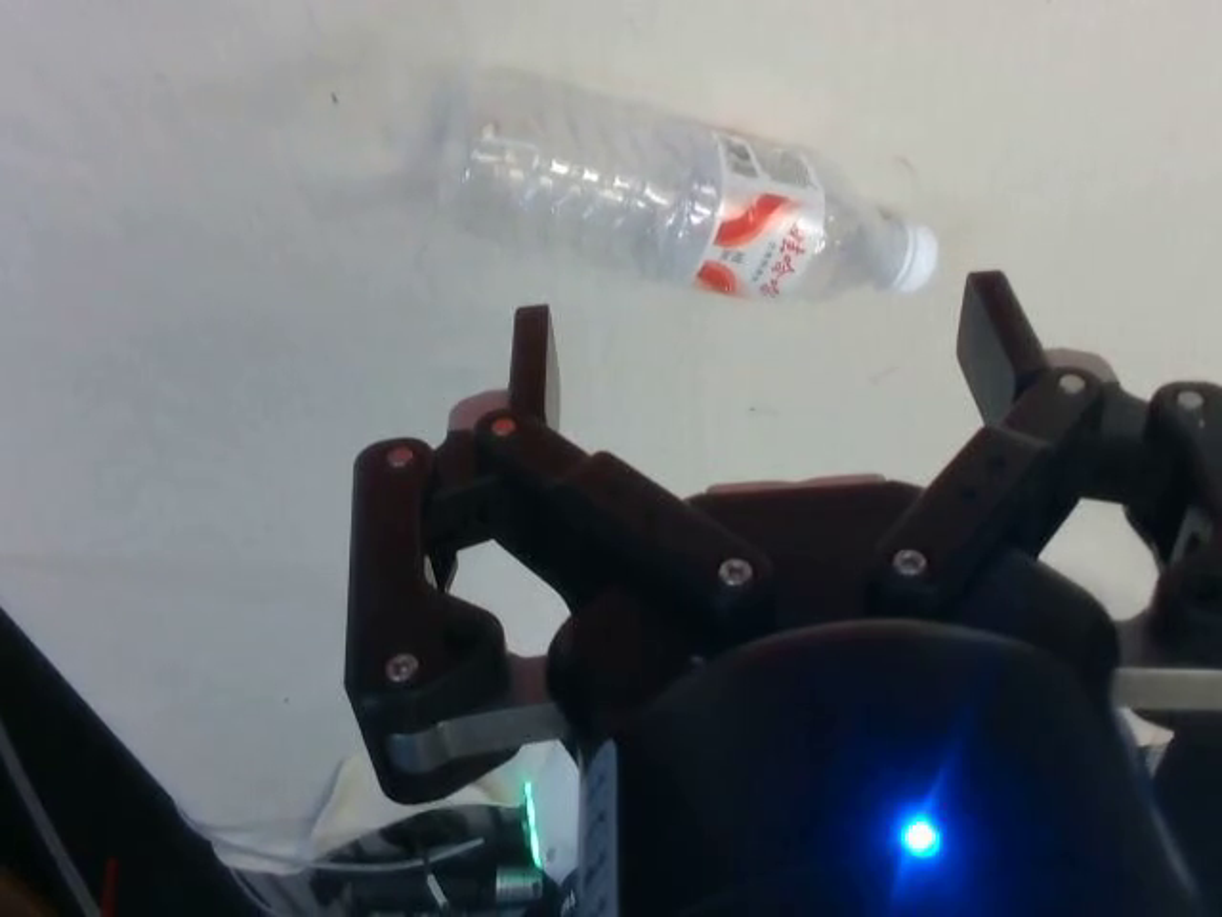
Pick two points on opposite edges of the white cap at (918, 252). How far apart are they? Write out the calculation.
Physical span ~ 3.0 cm
Endpoints: (909, 290), (926, 225)
Span in pixels = sqrt((926 - 909)**2 + (290 - 225)**2) = 67 px
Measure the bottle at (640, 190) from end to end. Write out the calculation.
Physical span ~ 23.2 cm
Endpoints: (434, 134), (933, 271)
Span in pixels = sqrt((933 - 434)**2 + (271 - 134)**2) = 517 px
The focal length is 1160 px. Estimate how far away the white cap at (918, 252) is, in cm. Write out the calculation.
Distance from the camera = focal length * physical span / span in pixels = 1160 * 3.0 / 67 = 51.9 cm
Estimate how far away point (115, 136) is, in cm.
48.4
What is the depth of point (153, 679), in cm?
76.1
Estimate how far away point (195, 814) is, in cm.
89.1
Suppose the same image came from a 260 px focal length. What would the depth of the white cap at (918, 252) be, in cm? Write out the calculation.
Distance from the camera = focal length * physical span / span in pixels = 260 * 3.0 / 67 = 11.6 cm
